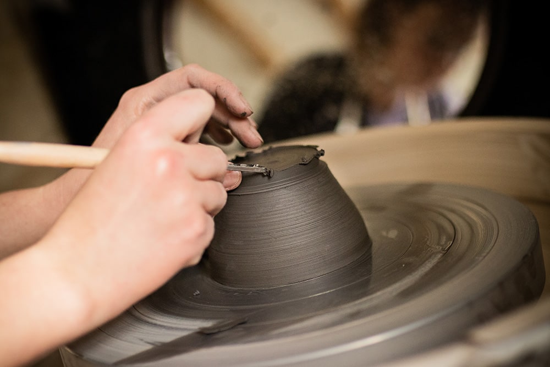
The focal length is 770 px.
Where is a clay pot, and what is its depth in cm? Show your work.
Pixel: (285, 223)
Opposite edges: (207, 268), (344, 191)
Size in pixels = sqrt((344 - 207)^2 + (268 - 191)^2) = 157 px
Real size ≈ 11.0 cm
Depth = focal length * real size / size in pixels = 770 * 11.0 / 157 = 53.9 cm
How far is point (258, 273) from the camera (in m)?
0.538
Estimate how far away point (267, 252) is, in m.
0.534
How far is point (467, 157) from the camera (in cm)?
77.4
